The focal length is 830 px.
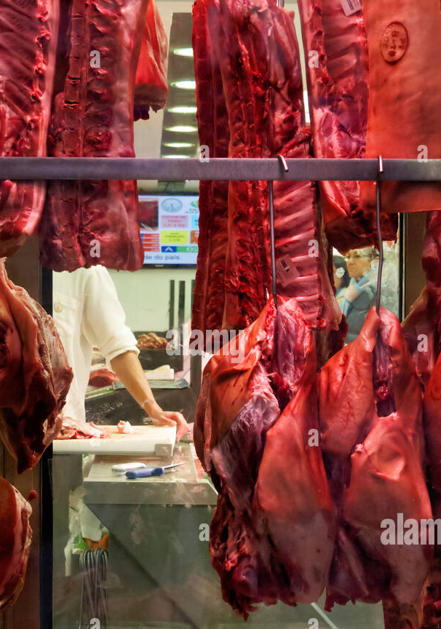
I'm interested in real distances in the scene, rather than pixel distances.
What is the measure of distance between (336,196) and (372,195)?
0.10m

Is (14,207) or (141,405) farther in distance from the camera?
(141,405)

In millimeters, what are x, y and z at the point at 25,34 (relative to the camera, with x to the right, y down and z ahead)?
(-490, -701, 2143)

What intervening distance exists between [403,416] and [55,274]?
1423 millimetres

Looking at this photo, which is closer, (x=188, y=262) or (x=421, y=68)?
(x=421, y=68)

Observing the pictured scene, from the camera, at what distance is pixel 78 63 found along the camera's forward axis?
216 centimetres

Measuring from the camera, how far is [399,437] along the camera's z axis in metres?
2.01

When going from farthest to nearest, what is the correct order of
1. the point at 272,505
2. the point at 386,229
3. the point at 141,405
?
the point at 141,405, the point at 386,229, the point at 272,505

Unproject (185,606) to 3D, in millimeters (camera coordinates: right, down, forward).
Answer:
(-125, 1057, 2948)

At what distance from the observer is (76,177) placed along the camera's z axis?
2.03 metres

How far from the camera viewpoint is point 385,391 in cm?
205

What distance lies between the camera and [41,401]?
2379 mm

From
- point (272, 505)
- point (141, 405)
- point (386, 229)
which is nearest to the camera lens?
point (272, 505)

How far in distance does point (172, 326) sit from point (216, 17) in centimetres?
94

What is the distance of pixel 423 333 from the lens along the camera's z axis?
244cm

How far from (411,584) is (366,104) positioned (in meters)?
1.28

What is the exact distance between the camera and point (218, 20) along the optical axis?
7.90 ft

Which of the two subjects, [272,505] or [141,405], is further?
[141,405]

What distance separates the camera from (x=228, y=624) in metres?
2.93

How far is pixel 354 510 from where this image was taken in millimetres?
1990

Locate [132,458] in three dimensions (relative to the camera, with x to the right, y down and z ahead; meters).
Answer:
(-0.30, 0.50, 2.83)

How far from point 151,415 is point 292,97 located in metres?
1.13

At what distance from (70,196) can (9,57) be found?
376mm
